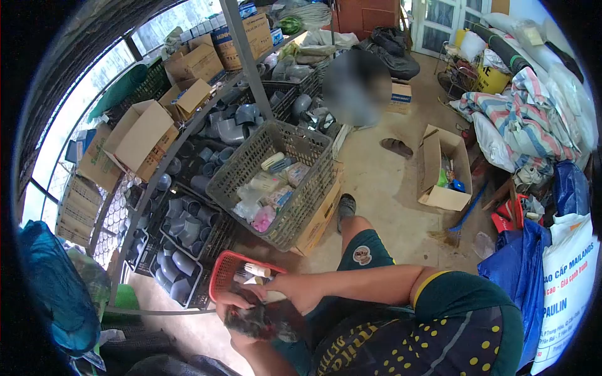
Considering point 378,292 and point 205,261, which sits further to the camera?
point 205,261

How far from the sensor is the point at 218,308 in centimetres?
24.3

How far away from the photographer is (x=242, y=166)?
829mm

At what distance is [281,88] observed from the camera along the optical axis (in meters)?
1.313

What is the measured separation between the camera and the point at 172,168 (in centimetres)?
107.2

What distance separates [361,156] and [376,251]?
3.040 feet

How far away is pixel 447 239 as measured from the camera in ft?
3.299

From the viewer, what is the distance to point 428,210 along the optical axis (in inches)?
43.39

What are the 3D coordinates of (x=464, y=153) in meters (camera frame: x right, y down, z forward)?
(1.034, -0.269, 0.981)

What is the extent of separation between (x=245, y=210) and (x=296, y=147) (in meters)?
0.379

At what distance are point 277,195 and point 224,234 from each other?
0.456 meters

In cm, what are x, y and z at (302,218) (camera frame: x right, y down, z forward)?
(-3.9, 10.5, 79.9)

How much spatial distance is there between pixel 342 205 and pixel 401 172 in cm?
52.9

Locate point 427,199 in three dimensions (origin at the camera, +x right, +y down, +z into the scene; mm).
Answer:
(710, 41, 1024)

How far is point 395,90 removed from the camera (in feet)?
4.765

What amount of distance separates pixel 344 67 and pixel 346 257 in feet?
5.450

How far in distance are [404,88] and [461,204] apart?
1.132m

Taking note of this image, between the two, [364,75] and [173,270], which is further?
[364,75]

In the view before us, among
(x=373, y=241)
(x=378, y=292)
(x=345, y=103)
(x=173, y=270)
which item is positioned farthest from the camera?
(x=345, y=103)

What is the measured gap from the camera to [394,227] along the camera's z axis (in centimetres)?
113.1

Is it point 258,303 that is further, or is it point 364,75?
point 364,75

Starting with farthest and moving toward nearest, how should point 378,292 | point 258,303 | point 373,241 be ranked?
point 373,241
point 378,292
point 258,303

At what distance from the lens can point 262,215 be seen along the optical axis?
30.22 inches
